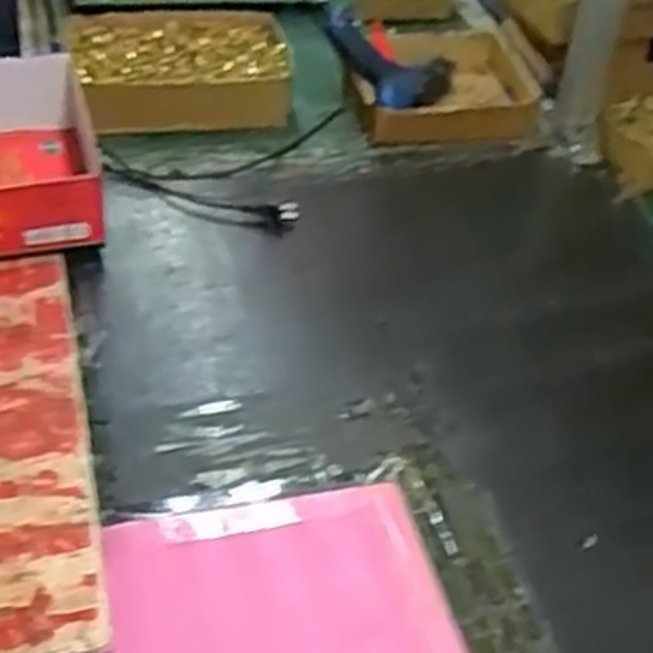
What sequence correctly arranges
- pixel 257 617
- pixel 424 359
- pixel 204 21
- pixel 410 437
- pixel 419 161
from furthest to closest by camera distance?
pixel 204 21
pixel 419 161
pixel 424 359
pixel 410 437
pixel 257 617

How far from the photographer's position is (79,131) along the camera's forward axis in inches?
52.15

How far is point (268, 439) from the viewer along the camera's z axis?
93.3cm

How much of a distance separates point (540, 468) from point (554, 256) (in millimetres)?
344

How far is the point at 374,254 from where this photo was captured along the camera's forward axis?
116.9 cm

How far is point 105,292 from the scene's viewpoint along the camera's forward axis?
3.585 feet

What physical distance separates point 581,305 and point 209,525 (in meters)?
0.515

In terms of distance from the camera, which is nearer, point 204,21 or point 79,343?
point 79,343

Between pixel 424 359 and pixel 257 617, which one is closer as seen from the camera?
pixel 257 617

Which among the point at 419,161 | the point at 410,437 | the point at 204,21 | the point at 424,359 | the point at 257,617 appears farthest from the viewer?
the point at 204,21

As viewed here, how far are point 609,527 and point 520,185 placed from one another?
1.767 feet

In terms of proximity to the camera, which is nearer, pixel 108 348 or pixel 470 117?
pixel 108 348

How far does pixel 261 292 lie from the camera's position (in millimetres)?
1111

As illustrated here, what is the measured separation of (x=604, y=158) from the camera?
1.389 metres

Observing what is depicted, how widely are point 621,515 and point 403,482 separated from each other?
191 millimetres

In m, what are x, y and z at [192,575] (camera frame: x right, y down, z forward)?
(-0.106, 0.198, 0.809)

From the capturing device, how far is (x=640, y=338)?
112.0 centimetres

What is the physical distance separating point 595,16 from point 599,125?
0.453 feet

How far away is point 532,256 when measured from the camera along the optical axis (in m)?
1.191

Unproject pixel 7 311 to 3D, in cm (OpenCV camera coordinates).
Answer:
(-32.1, -1.5, 104.2)

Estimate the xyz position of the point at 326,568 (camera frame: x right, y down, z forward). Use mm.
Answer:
(0, 193, 813)

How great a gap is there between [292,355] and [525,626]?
369 mm

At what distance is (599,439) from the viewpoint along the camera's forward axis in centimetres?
99.2
